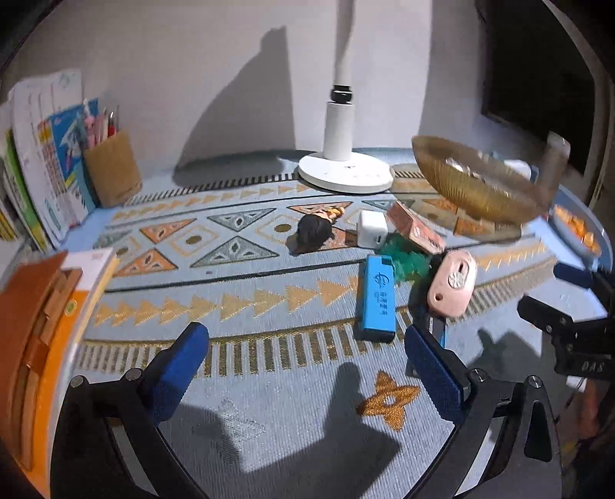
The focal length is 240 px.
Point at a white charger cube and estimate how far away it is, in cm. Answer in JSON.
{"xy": [372, 230], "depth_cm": 21.4}
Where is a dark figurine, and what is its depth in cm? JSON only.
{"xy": [315, 228], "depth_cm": 20.9}
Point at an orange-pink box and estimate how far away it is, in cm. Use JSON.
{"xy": [415, 228], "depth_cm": 18.7}
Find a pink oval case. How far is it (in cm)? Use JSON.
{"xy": [452, 282], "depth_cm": 15.3}
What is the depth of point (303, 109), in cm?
37.1
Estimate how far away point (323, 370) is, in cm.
13.8
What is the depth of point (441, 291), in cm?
15.5
